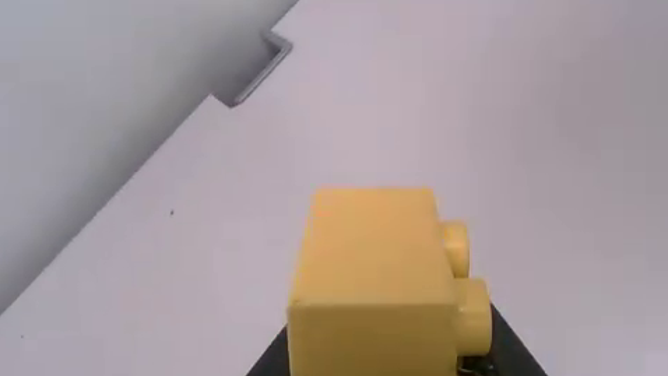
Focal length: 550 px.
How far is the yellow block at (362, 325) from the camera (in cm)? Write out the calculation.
Actual span ≈ 2.2 cm
Edge pixels: (288, 325), (489, 325)
Apparent span = 489 - 288 = 201 px
Depth = focal length · actual span / apparent span = 550 · 2.2 / 201 = 6.0 cm
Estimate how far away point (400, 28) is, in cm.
38.3
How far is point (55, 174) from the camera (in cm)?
37.5
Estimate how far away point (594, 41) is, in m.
0.330
